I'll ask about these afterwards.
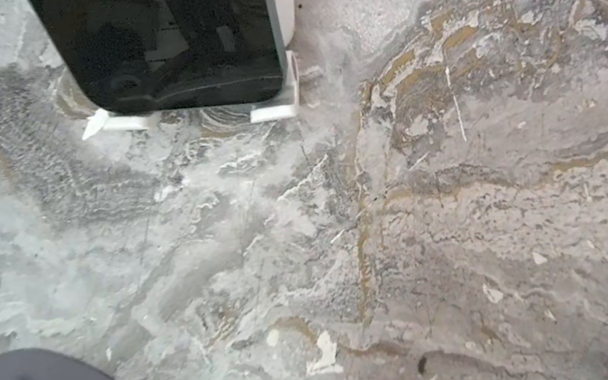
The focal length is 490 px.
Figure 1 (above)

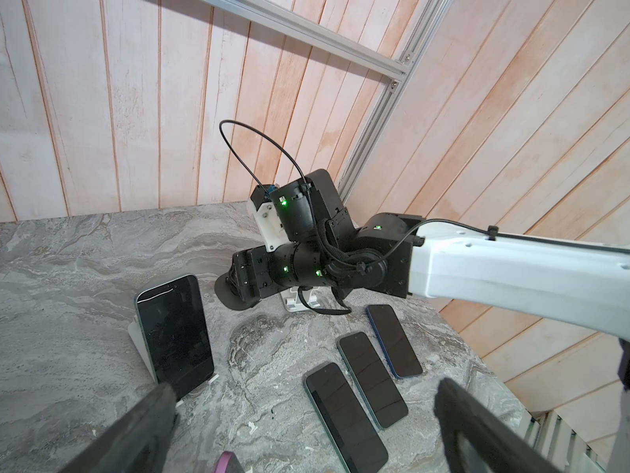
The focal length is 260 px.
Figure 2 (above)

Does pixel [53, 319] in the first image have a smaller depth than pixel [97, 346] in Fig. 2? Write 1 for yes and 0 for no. 1
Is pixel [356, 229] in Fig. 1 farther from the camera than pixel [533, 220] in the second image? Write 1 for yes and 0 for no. 0
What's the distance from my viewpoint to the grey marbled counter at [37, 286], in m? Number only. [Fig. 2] 0.361
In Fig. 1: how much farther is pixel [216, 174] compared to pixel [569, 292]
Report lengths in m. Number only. 0.030
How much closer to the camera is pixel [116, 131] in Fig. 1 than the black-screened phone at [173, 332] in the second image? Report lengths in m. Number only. 0.112
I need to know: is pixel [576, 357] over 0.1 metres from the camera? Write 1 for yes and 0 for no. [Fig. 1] 1
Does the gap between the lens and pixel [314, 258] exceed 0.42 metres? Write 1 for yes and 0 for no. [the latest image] 0
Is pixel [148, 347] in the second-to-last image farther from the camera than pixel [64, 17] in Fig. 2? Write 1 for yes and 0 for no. 0
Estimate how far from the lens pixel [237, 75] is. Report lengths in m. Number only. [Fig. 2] 0.495
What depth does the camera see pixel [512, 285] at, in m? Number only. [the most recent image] 0.231
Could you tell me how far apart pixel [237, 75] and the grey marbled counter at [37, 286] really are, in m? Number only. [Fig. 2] 0.449
